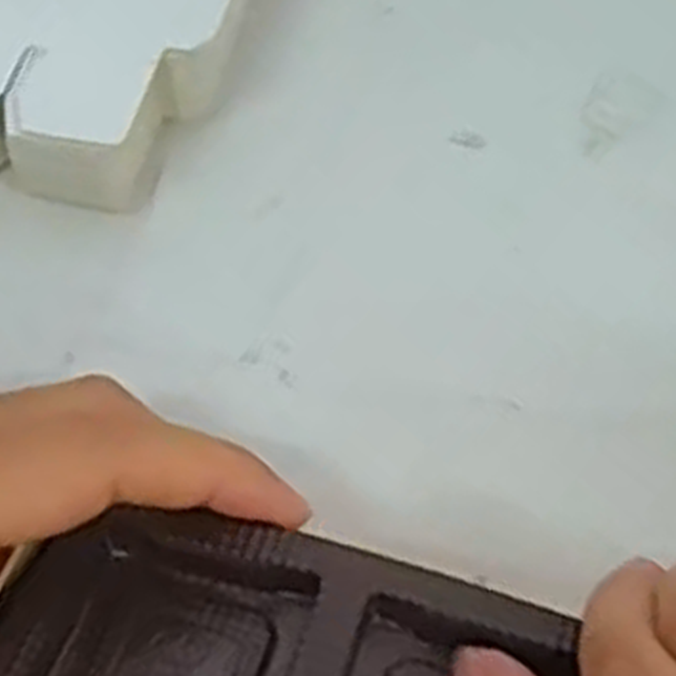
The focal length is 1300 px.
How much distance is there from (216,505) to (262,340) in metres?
0.069

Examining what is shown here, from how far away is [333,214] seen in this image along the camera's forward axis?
0.305 meters

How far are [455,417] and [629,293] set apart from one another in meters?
0.053

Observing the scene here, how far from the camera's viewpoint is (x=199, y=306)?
292 mm

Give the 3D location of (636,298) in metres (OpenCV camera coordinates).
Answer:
(0.069, -0.009, 0.301)

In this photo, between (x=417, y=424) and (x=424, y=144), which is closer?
(x=417, y=424)

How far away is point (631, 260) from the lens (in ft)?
1.000

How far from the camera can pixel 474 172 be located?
31.2 cm

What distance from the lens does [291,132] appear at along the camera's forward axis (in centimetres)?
31.4

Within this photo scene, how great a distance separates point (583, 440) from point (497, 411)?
0.064 feet

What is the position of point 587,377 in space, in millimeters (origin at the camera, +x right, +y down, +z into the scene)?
(56, 9, 291)

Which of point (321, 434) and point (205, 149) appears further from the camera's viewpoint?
point (205, 149)

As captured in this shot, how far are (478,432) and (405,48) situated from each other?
103mm

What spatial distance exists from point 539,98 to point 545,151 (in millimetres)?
16

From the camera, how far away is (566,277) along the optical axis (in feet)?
0.987

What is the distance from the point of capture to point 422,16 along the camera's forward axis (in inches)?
13.11

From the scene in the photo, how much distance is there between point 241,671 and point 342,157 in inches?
5.35

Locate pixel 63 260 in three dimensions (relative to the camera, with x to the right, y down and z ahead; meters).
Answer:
(-0.063, -0.018, 0.297)

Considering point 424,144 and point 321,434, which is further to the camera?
point 424,144

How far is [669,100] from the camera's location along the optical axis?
32.6 cm

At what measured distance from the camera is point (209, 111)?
1.024ft
